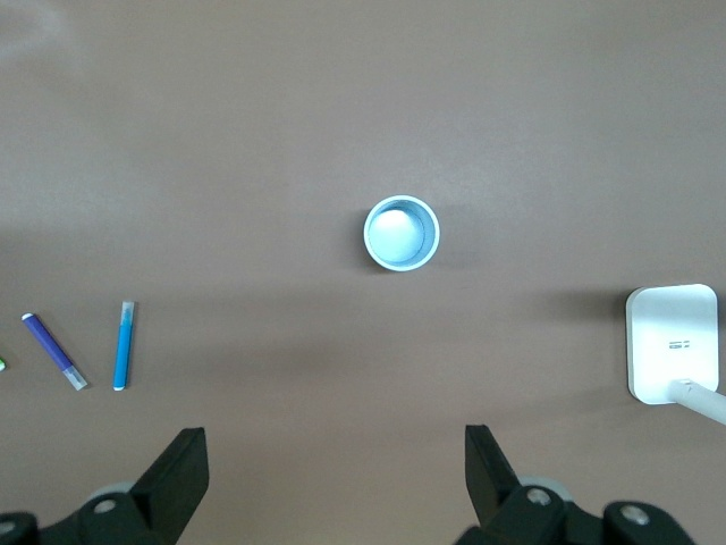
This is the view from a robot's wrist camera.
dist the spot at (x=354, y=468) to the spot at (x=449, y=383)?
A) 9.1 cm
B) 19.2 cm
B)
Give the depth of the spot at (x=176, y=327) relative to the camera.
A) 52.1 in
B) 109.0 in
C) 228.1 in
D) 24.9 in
D)
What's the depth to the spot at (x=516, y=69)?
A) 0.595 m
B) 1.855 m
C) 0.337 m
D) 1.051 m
A)
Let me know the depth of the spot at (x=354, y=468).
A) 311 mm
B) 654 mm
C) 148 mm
B)
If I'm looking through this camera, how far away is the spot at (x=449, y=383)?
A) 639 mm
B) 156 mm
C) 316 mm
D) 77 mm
A)
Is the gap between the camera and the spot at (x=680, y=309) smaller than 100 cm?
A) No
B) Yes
B)
